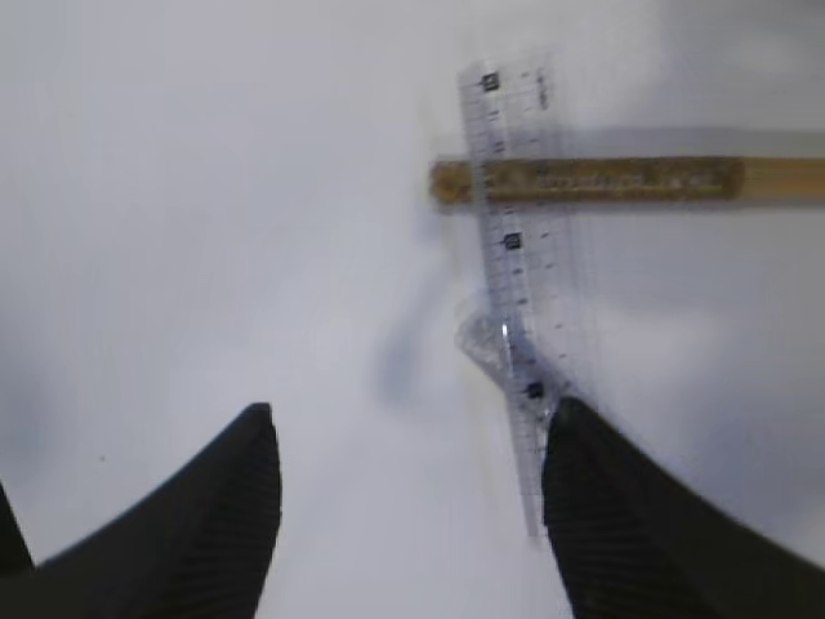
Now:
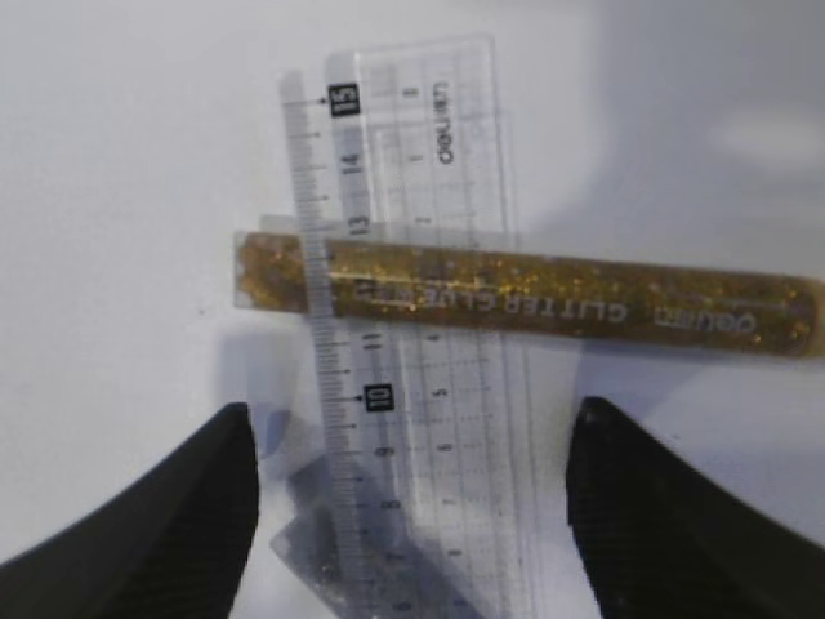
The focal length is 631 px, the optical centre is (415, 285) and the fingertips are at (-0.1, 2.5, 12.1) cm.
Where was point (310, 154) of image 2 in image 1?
[473, 112]
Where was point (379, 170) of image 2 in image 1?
[509, 117]
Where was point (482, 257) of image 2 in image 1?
[566, 160]
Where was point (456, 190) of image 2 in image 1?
[550, 122]
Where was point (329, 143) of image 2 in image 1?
[483, 105]
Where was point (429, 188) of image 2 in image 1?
[536, 123]
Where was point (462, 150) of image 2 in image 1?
[552, 101]
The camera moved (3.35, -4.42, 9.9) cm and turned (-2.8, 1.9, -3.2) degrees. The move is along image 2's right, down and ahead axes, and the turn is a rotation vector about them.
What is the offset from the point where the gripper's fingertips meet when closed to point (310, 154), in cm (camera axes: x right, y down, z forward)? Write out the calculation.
In image 1: (473, 112)
Lens distortion: small
Corrected for the turn = (473, 112) rotated by (2.8, -1.9, 3.2) degrees = (463, 82)
Disparity in x = 463 - 310 = 153 px
Pixels from centre = 463 - 415 = 48 px
Depth = (focal length * move right - pixels from centre * move ahead) / disparity = (631 * 3.35 - 48 * 9.9) / 153 = (2113.85 - 475.2) / 153 = 1638.65 / 153 = 10.7 cm
Right of the camera = (x - centre x) * depth / focal length = (310 - 415) * 10.7 / 631 = -1.8 cm
Down from the camera = (y - centre y) * depth / focal length = (154 - 285) * 10.7 / 631 = -2.2 cm
Offset = (right, down, depth) - fingertips = (-1.8, -2.2, 10.7) - (-0.1, 2.5, 12.1) = (-1.7, -4.7, -1.4) cm
Would closing now pinch that exact spot? no
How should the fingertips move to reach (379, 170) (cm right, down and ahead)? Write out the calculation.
In image 1: (509, 117)
Lens distortion: small
Corrected for the turn = (509, 117) rotated by (2.8, -1.9, 3.2) degrees = (499, 89)
Disparity in x = 499 - 379 = 120 px
Pixels from centre = 499 - 415 = 84 px
Depth = (focal length * move right - pixels from centre * move ahead) / disparity = (631 * 3.35 - 84 * 9.9) / 120 = (2113.85 - 831.6) / 120 = 1282.25 / 120 = 10.7 cm
Right of the camera = (x - centre x) * depth / focal length = (379 - 415) * 10.7 / 631 = -0.6 cm
Down from the camera = (y - centre y) * depth / focal length = (170 - 285) * 10.7 / 631 = -2.0 cm
Offset = (right, down, depth) - fingertips = (-0.6, -2.0, 10.7) - (-0.1, 2.5, 12.1) = (-0.5, -4.5, -1.4) cm
Would closing now pinch that exact spot? no
